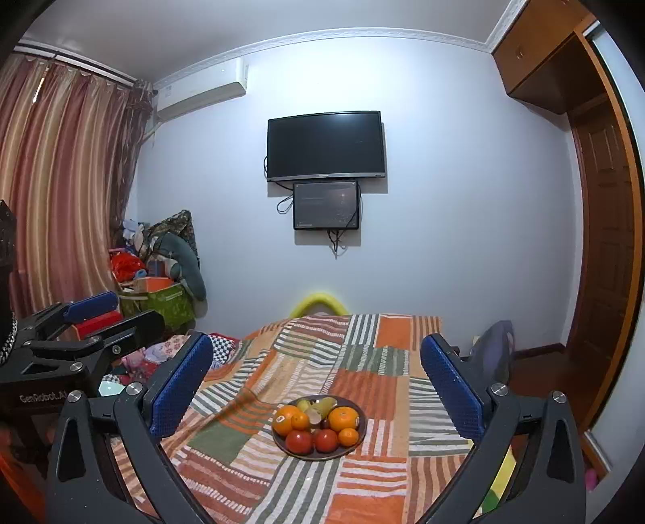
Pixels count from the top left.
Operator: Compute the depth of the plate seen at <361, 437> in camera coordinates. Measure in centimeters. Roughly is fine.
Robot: 39 centimeters
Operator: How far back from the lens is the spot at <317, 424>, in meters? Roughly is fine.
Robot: 0.40 meters
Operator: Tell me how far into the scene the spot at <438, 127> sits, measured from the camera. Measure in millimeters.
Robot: 1281 millimeters
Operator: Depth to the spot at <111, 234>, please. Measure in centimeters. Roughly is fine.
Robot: 155 centimeters
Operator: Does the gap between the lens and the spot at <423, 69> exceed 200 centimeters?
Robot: no
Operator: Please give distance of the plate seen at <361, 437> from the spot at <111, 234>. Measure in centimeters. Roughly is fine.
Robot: 220 centimeters
